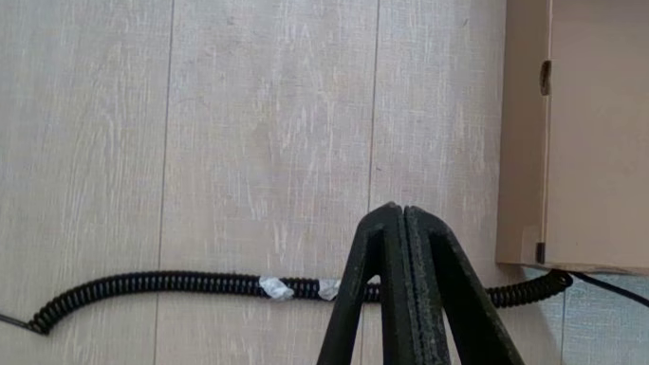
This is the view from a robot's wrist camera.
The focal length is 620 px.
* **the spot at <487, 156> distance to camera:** 650 millimetres
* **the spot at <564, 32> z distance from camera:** 655 millimetres
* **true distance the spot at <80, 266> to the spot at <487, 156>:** 433 millimetres
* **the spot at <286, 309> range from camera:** 626 millimetres
